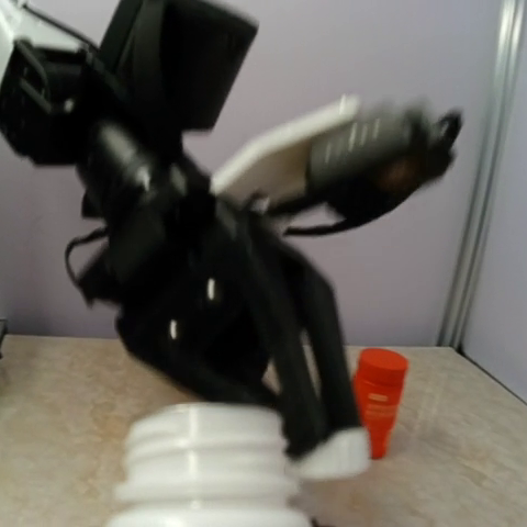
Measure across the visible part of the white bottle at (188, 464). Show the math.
Actual span ~ 2.4 cm
Endpoints: (125, 464), (288, 464)
Span in the image = 288 - 125 = 163 px
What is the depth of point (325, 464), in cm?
16.9
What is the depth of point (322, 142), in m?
0.208
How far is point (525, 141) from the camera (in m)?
0.785
